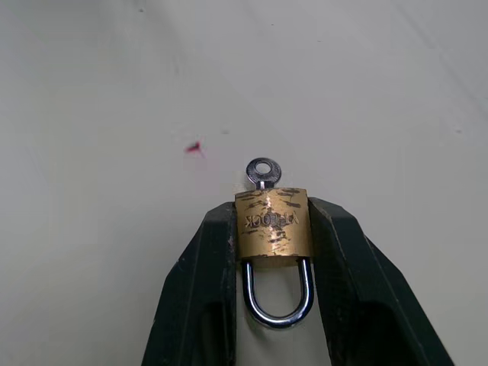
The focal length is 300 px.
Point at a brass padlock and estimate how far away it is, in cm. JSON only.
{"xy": [273, 219], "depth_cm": 9.0}
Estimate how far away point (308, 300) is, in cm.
8.6
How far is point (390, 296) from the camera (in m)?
0.060
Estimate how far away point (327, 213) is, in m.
0.084
